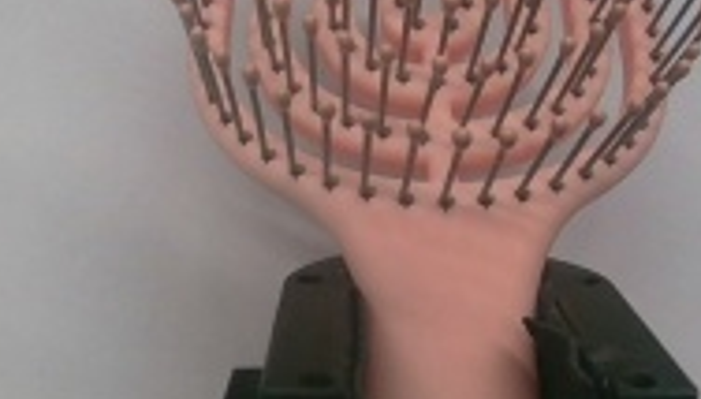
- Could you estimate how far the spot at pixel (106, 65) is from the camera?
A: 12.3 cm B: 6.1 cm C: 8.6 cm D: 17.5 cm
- D
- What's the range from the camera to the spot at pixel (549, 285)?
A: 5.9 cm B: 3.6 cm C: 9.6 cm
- C
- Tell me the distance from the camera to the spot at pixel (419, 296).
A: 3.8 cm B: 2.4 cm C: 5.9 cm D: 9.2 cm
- D
